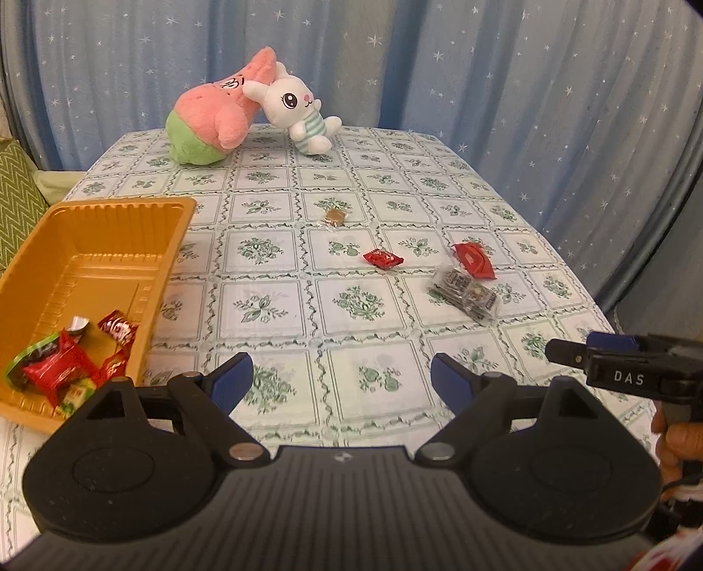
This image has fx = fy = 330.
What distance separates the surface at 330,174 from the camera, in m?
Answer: Maybe 0.535 m.
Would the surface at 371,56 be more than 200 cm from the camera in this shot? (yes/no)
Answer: No.
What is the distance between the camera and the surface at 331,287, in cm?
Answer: It's roughly 35.6 cm from the lens.
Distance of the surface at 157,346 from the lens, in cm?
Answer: That's 27.0 cm.
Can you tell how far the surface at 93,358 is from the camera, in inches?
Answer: It's about 9.5 in away.
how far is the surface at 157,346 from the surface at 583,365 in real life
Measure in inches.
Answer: It's about 14.4 in.
